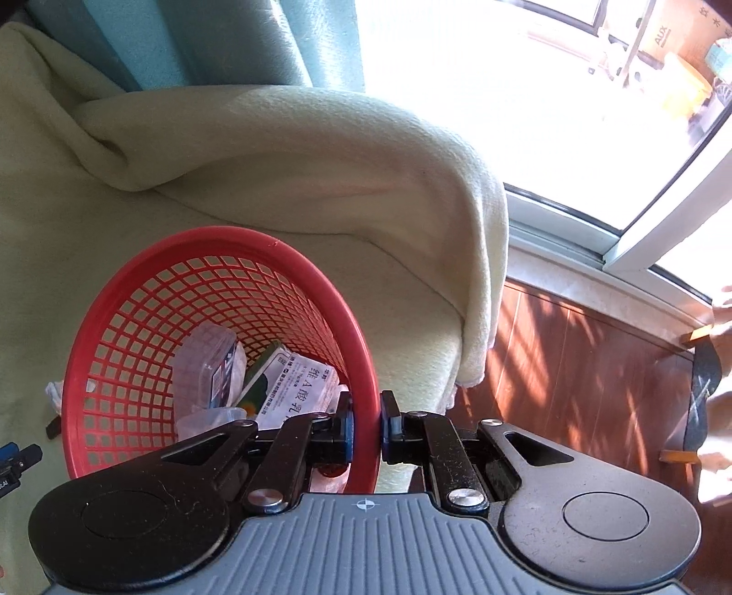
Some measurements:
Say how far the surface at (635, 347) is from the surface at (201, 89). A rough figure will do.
They're about 105 centimetres apart.

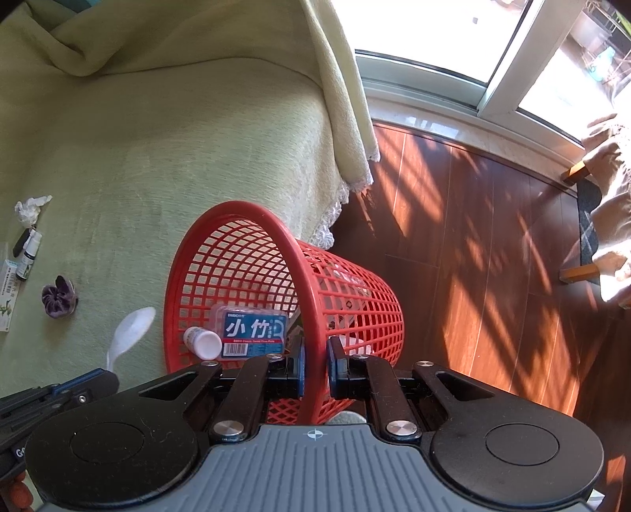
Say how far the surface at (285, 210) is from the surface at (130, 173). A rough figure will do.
They're about 21 centimetres apart.

